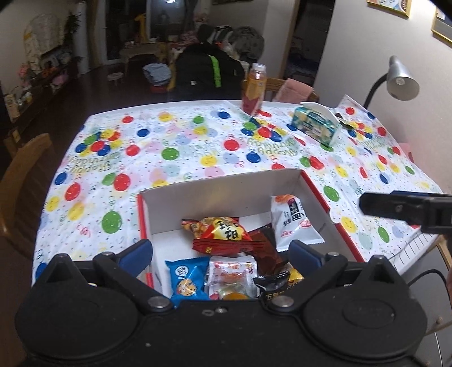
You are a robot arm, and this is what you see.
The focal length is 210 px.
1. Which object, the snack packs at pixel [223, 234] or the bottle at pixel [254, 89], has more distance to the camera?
The bottle
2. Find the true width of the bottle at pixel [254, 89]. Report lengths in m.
0.065 m
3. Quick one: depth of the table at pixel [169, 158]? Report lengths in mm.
502 mm
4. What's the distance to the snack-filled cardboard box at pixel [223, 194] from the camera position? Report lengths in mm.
341 mm
